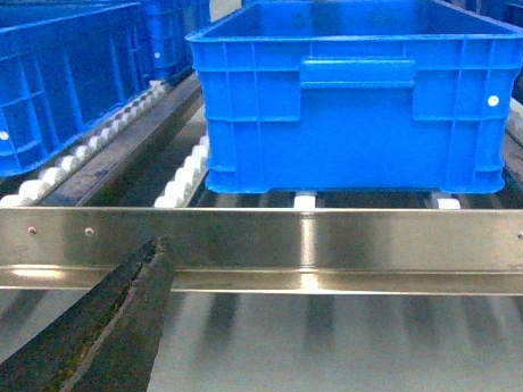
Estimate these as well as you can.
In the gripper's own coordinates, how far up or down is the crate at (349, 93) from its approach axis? Move the gripper 8.8 centimetres down.
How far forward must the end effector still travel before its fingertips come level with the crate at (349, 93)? Estimated 32.6 centimetres.
